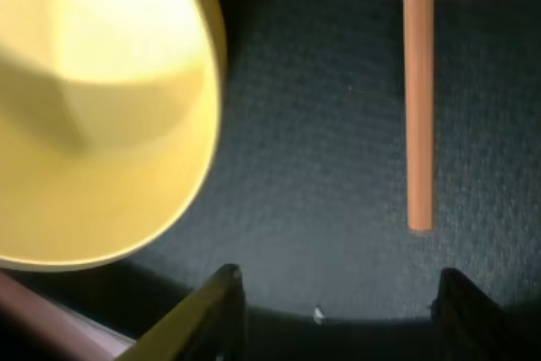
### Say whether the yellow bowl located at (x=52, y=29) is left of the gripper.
Yes.

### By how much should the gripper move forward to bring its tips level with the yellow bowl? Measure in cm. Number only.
8.0

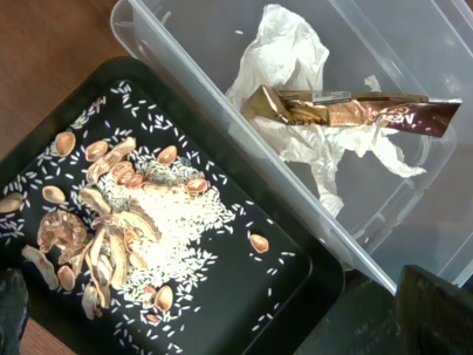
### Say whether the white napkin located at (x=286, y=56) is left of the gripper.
No.

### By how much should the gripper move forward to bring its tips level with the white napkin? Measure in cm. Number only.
26.4

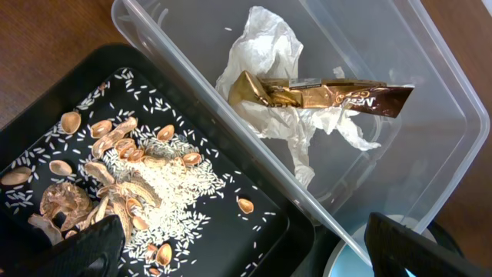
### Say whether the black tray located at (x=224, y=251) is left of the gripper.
Yes.

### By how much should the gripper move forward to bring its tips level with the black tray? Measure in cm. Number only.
12.0

